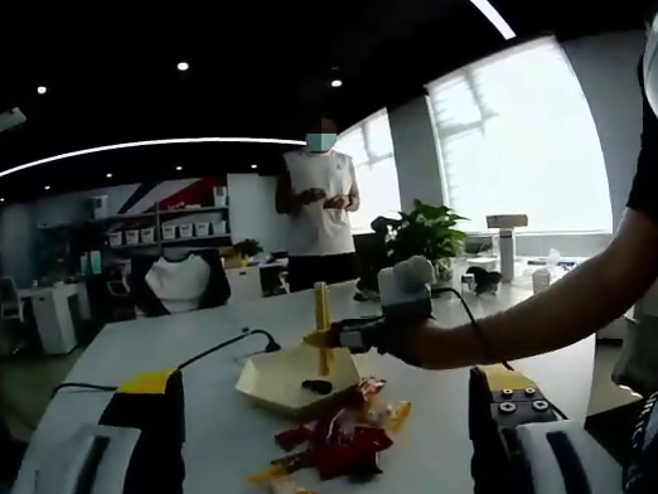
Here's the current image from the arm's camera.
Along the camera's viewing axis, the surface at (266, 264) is 3035 mm out.
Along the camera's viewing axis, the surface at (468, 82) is 2022 mm out.
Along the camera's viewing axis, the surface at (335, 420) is 280 mm out.
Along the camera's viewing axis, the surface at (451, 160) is 2429 mm out.
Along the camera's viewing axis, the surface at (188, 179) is 4579 mm out.
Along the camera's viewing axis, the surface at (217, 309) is 996 mm out.
